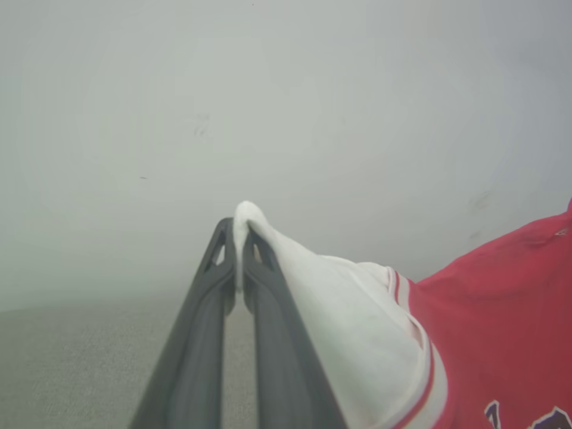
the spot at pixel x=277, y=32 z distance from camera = 53 centimeters.
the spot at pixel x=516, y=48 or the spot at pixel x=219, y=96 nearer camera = The spot at pixel x=219, y=96.
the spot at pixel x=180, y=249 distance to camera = 60 centimeters.
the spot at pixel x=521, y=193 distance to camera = 85 centimeters.
